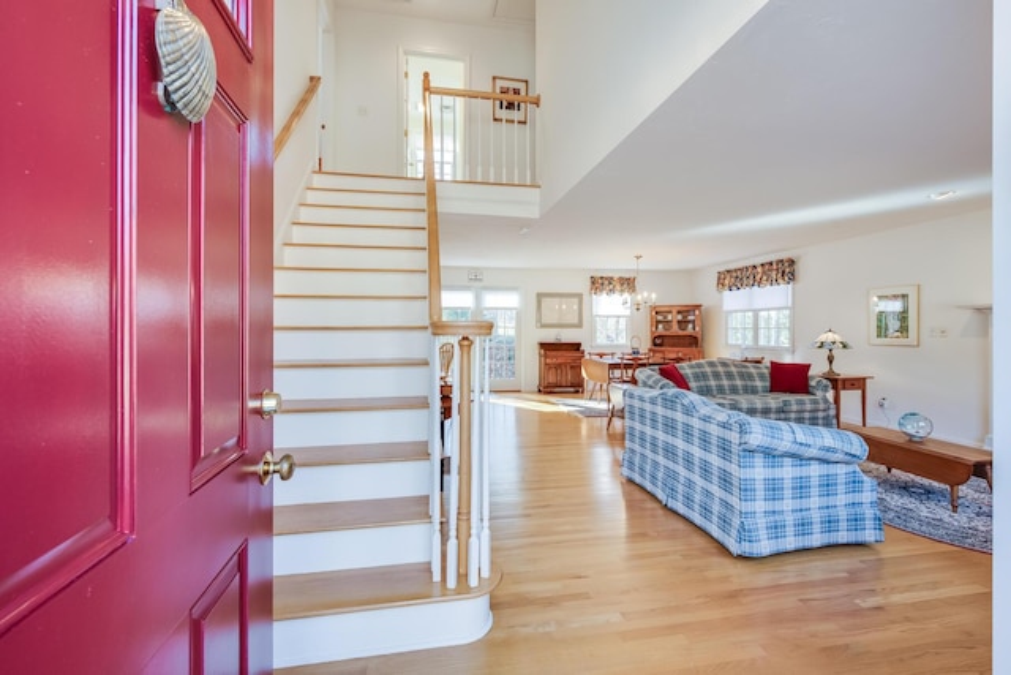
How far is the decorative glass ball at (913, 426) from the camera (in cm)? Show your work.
Edges: (897, 426), (933, 426)
Actual span ≈ 25.5 cm
Span in pixels = 933 - 897 = 36 px
Focal length ≈ 470 px
Depth = focal length × actual span / span in pixels = 470 × 25.5 / 36 = 332.9 cm
